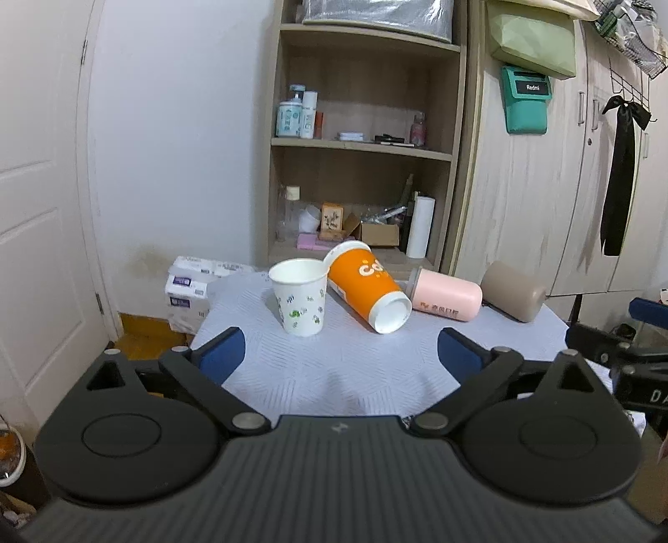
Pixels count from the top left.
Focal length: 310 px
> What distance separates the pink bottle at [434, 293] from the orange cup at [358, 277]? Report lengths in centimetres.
12 centimetres.
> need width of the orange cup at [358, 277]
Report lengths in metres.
0.07 metres.
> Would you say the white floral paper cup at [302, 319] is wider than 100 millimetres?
Nope.
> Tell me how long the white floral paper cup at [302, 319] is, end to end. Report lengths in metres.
0.10 metres.
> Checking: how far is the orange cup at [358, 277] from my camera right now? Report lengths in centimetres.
42 centimetres.
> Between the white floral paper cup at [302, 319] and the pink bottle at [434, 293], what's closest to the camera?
The white floral paper cup.
